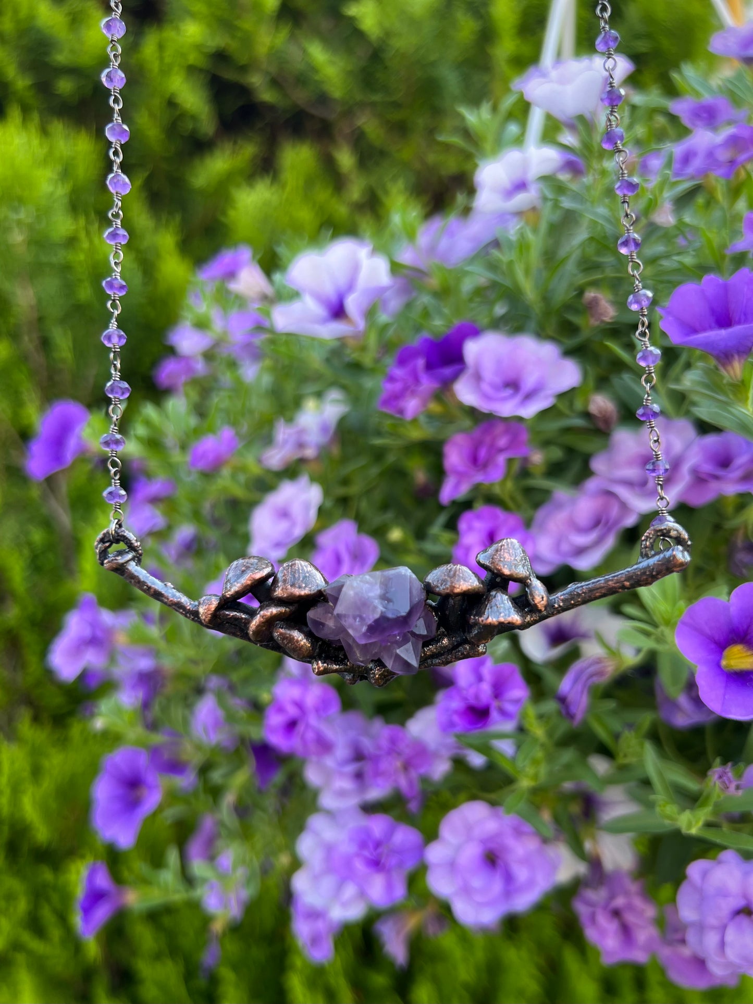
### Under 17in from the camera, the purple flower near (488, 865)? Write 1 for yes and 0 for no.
1

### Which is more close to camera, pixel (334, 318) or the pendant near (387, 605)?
The pendant near (387, 605)

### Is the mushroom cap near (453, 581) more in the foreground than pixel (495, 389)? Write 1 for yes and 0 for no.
1

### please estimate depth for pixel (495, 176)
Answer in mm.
Around 233mm

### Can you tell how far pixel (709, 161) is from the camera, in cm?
Around 21.9cm

